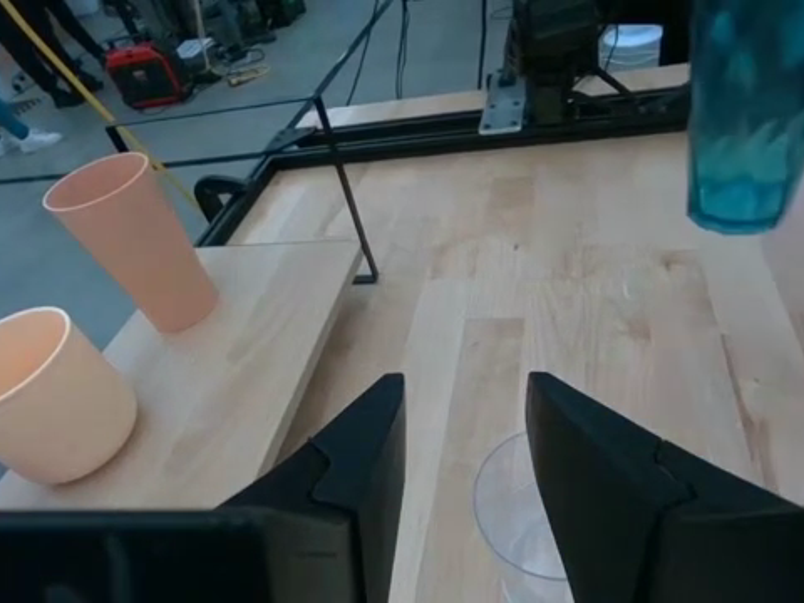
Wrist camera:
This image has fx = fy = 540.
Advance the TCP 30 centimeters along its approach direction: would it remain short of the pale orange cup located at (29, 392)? No.
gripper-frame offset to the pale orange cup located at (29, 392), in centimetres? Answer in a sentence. The hand-frame displacement from the fingertips to the pale orange cup located at (29, 392) is 22.5 centimeters to the left, 9.0 centimeters down and 16.5 centimeters forward.
